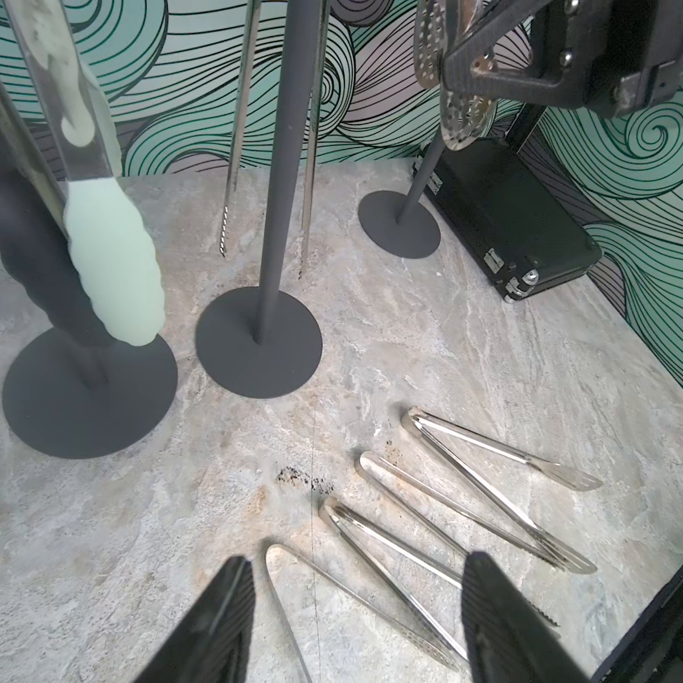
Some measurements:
How far must the end effector travel sideways and vertically to aim directly at the pole @ x=301, y=24?
[a] 2.8cm left, then 13.7cm down [b] 2.8cm left, then 13.7cm up [c] 2.8cm right, then 13.7cm down [d] 2.8cm right, then 13.7cm up
Answer: b
What forward advance puts the fingertips level with the pole @ x=301, y=24?
[a] 11.1cm [b] 17.9cm
Answer: b
